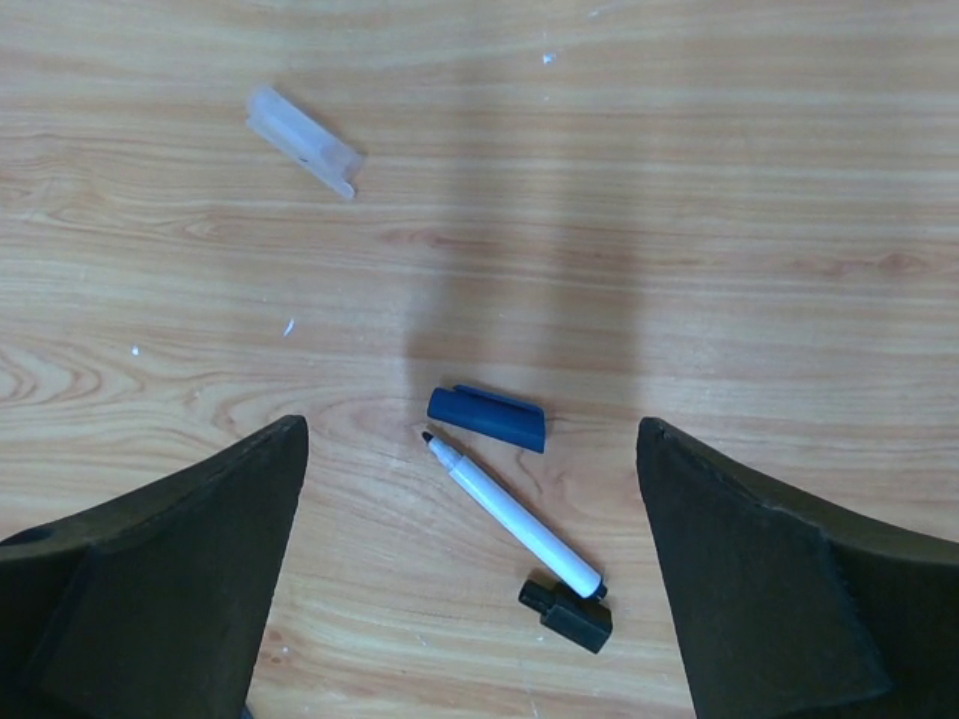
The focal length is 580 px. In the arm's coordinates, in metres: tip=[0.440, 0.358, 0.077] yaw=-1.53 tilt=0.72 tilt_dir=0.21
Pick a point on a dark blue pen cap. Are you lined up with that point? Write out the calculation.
Dark blue pen cap: pixel (511, 420)
Where the gripper would land, going straight down: (478, 387)
Error right in the image ≈ 0.012 m
Error up in the image ≈ -0.009 m
Image right, in the arm's axes = (cos(yaw), sin(yaw)) = (cos(-1.53), sin(-1.53)) = (0.041, -0.999)
Image up, in the arm's axes = (-sin(yaw), cos(yaw)) = (0.999, 0.041)
Move = error right × image right + error up × image up = 0.012 × (0.041, -0.999) + (-0.009) × (0.999, 0.041) = (-0.008, -0.012) m
Goal = tip + move = (0.440, 0.358) + (-0.008, -0.012) = (0.432, 0.346) m
Length of the move = √((-0.008)² + (-0.012)²) = 0.014 m
Lined up (within 0.02 m)? 0.014 < 0.02, so yes
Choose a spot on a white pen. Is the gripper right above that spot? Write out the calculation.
White pen: pixel (580, 577)
Where the gripper would land, going straight down: (478, 387)
Error right in the image ≈ 0.037 m
Error up in the image ≈ -0.066 m
Image right, in the arm's axes = (cos(yaw), sin(yaw)) = (cos(-1.53), sin(-1.53)) = (0.041, -0.999)
Image up, in the arm's axes = (-sin(yaw), cos(yaw)) = (0.999, 0.041)
Move = error right × image right + error up × image up = 0.037 × (0.041, -0.999) + (-0.066) × (0.999, 0.041) = (-0.064, -0.040) m
Goal = tip + move = (0.440, 0.358) + (-0.064, -0.040) = (0.376, 0.318) m
Length of the move = √((-0.064)² + (-0.040)²) = 0.075 m
Lined up (within 0.02 m)? 0.075 ≥ 0.02, so no
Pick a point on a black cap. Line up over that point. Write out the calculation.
Black cap: pixel (577, 617)
Where the gripper would land, going straight down: (478, 387)
Error right in the image ≈ 0.037 m
Error up in the image ≈ -0.081 m
Image right, in the arm's axes = (cos(yaw), sin(yaw)) = (cos(-1.53), sin(-1.53)) = (0.041, -0.999)
Image up, in the arm's axes = (-sin(yaw), cos(yaw)) = (0.999, 0.041)
Move = error right × image right + error up × image up = 0.037 × (0.041, -0.999) + (-0.081) × (0.999, 0.041) = (-0.079, -0.040) m
Goal = tip + move = (0.440, 0.358) + (-0.079, -0.040) = (0.361, 0.318) m
Length of the move = √((-0.079)² + (-0.040)²) = 0.089 m
Lined up to begin with (within 0.02 m)? 0.089 ≥ 0.02, so no
